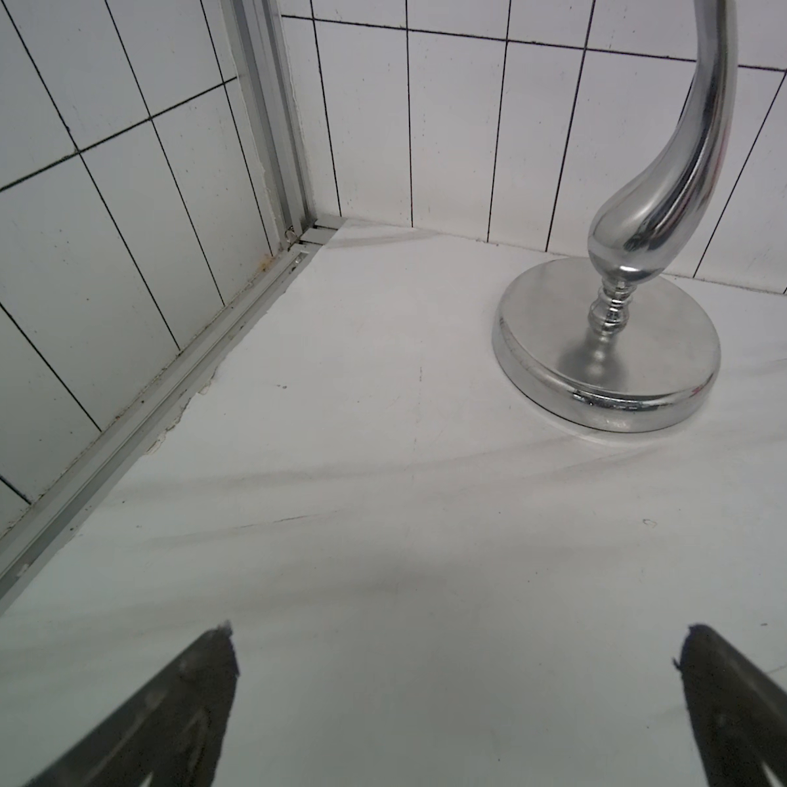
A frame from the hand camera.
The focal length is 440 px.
How far does the TCP still need to travel forward to reach the level of the silver stand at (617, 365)? Round it.
Answer:
~7 inches
The gripper must shift which way to line up with the silver stand, left or right?
Answer:
right
